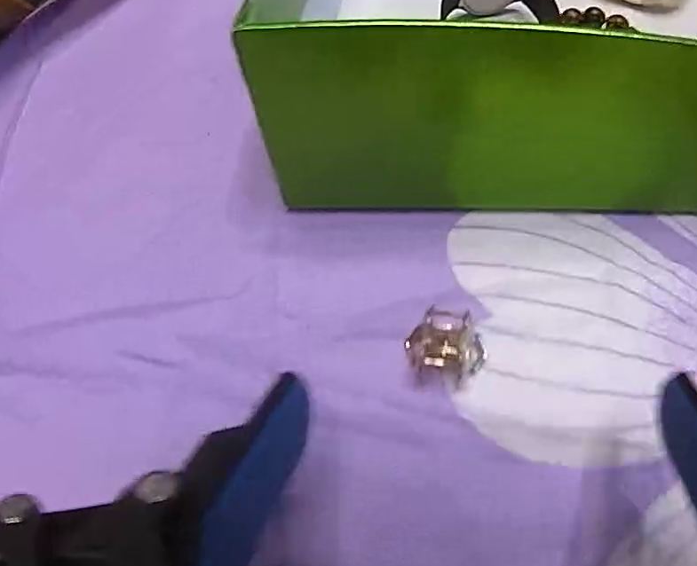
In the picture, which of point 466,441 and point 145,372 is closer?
point 466,441

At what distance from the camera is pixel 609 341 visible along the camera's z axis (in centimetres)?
14.7

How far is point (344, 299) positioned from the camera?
6.56 inches

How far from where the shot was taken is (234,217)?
0.187m

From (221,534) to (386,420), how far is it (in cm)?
7.5

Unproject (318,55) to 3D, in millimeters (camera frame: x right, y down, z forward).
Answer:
(-9, -56, 127)

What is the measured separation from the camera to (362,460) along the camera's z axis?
0.142 metres

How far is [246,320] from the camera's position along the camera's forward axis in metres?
0.167

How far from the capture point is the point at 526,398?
5.64 inches

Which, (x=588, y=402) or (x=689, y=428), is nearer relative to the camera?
(x=689, y=428)

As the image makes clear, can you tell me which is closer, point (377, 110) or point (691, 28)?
point (377, 110)

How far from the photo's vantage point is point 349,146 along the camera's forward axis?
0.510ft

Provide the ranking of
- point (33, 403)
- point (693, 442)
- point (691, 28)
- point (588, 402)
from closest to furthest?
point (693, 442) < point (588, 402) < point (33, 403) < point (691, 28)

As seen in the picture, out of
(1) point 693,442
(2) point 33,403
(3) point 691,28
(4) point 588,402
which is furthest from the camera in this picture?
(3) point 691,28

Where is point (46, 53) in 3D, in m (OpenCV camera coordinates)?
(-0.186, -0.124, 0.265)

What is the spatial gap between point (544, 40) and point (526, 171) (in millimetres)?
50

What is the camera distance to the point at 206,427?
0.152m

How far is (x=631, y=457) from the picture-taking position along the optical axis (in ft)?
0.425

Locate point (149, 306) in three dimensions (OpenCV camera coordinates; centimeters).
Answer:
(-6.7, 0.9, 17.4)

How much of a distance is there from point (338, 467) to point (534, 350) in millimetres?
65

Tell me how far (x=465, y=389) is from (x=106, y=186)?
0.157 m

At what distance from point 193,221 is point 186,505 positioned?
12.8 cm

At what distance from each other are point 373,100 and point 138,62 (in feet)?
0.547
